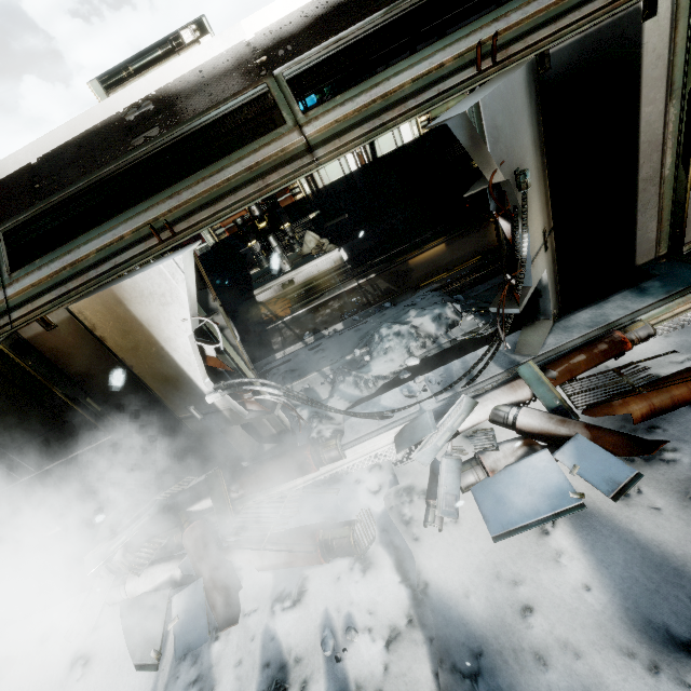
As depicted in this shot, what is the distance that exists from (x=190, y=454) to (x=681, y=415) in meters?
5.47

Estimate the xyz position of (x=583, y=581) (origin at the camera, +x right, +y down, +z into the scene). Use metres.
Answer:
(1.80, 1.79, 2.62)

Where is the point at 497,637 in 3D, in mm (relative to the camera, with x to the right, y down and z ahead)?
(1141, 2196, 2598)

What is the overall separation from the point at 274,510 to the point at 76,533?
3.30 meters

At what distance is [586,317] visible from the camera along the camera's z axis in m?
4.10

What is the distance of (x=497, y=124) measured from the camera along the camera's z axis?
8.57ft

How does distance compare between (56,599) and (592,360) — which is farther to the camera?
(56,599)

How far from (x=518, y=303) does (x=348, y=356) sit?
9.24ft

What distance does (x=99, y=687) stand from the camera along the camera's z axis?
3451 mm

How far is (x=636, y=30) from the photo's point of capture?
10.2 ft

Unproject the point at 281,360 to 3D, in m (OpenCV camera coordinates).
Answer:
(-1.36, 0.31, 7.32)

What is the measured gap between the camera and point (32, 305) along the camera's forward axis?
3.62 meters

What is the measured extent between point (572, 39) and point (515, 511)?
164 inches

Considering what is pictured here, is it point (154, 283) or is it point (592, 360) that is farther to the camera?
point (592, 360)

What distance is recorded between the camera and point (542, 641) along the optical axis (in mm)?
2459

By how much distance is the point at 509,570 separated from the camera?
2.88 metres

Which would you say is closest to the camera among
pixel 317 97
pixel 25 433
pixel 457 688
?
pixel 457 688

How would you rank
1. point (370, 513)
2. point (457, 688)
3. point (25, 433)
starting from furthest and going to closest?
1. point (25, 433)
2. point (370, 513)
3. point (457, 688)

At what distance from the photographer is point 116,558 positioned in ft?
13.8

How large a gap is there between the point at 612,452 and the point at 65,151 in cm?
752

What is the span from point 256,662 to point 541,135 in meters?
5.33

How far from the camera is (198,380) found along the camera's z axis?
3.56 metres
